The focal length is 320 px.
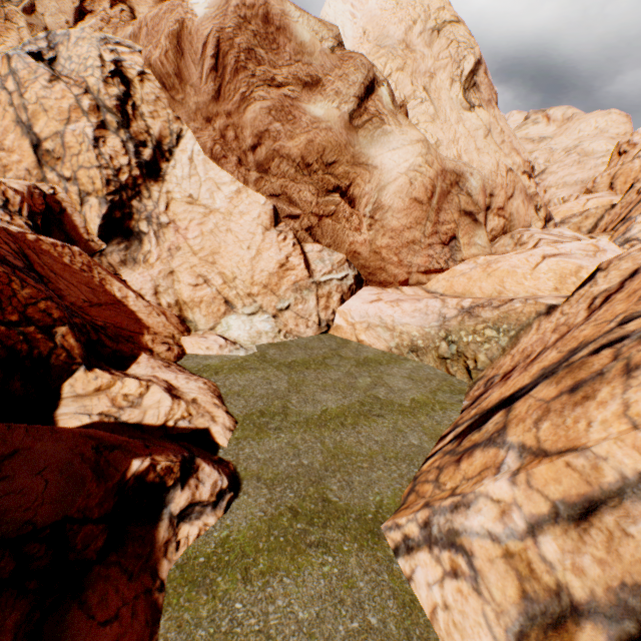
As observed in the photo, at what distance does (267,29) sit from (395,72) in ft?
31.6

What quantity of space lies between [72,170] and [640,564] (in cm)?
1842

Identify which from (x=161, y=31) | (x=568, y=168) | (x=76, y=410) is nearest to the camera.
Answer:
(x=76, y=410)

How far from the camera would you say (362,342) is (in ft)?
46.1

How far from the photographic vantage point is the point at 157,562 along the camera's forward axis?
4730mm

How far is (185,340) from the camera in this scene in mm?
11562

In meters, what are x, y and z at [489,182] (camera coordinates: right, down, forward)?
(10.00, -8.16, 19.00)

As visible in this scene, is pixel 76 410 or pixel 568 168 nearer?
pixel 76 410

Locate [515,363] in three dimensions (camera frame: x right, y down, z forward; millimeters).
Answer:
(5480, 1197, 9016)

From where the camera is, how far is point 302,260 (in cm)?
1484

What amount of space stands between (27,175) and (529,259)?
69.9ft

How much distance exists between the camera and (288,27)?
45.8 feet

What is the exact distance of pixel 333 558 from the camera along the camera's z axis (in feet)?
17.1

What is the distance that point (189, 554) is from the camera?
5.01 meters

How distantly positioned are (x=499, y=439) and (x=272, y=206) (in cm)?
1352

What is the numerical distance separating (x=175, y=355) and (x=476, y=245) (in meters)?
15.7

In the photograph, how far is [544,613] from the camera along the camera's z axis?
11.9 ft

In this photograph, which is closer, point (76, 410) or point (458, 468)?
point (458, 468)

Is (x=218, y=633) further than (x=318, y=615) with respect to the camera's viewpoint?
No

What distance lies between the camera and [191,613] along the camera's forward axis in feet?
14.2

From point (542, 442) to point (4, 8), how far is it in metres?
30.8

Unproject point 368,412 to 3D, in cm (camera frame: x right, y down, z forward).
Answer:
(138, 265, 927)

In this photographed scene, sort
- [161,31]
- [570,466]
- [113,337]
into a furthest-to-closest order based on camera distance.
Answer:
1. [161,31]
2. [113,337]
3. [570,466]
